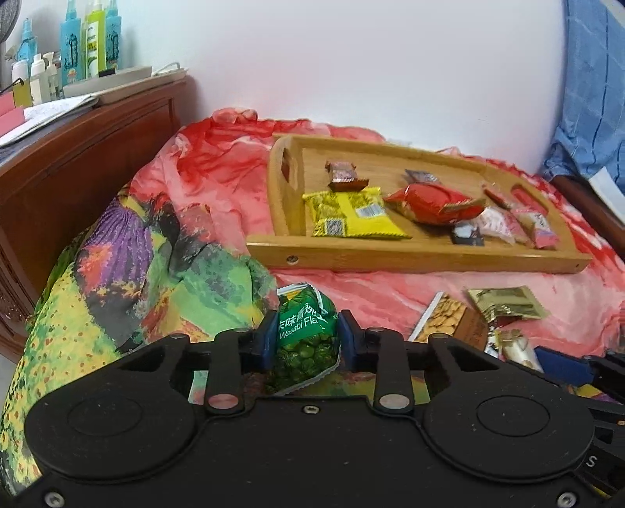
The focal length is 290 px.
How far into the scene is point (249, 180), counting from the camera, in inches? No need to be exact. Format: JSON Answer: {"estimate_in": 13}
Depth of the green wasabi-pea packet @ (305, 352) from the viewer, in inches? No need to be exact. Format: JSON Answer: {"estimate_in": 5}
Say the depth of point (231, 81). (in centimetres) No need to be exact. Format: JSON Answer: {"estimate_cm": 56}
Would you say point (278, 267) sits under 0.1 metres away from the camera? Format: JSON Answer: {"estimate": false}
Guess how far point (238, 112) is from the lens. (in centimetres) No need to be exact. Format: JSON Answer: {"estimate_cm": 58}
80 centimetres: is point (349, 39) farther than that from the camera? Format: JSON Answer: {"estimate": false}
